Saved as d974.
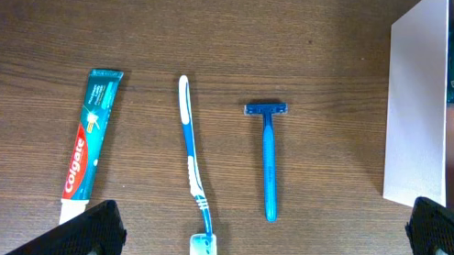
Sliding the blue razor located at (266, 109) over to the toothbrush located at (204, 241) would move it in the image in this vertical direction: down.
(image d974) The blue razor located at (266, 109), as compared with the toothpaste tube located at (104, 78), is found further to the right in the image.
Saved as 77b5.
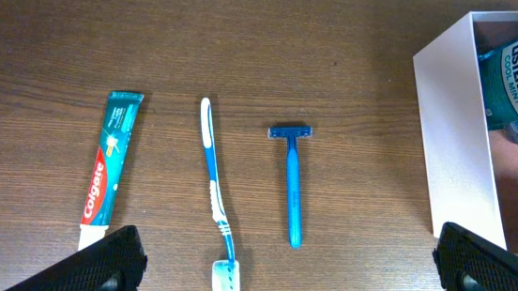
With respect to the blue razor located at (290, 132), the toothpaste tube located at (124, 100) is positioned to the left in the frame.
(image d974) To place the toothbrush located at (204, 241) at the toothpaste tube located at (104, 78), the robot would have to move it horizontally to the left in the image.
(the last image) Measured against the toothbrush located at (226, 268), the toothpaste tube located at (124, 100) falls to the left in the image.
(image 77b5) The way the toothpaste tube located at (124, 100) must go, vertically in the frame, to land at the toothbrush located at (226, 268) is down.
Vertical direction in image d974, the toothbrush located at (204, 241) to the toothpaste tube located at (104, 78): up.
